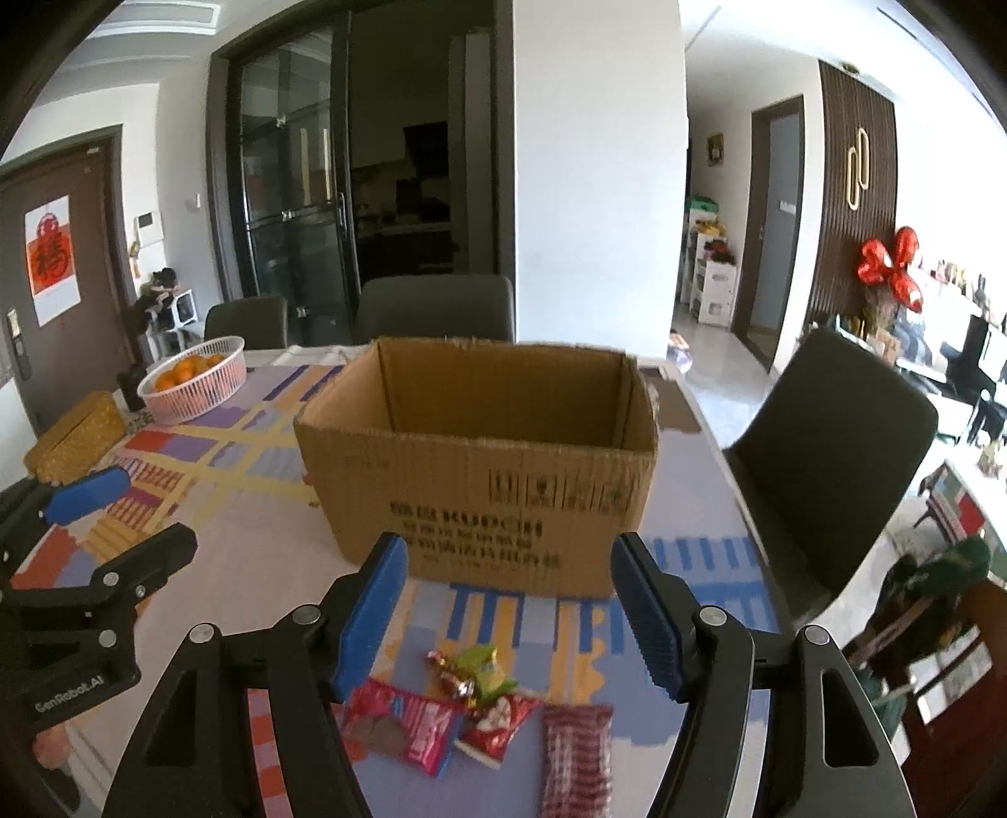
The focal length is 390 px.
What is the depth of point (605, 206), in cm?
115.3
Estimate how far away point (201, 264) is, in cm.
145.7
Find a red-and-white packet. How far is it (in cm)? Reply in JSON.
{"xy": [414, 728], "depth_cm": 18.7}
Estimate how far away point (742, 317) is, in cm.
297.9
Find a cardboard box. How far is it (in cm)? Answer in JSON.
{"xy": [508, 461], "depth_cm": 20.9}
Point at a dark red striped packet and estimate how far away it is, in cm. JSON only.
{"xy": [578, 731], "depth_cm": 19.2}
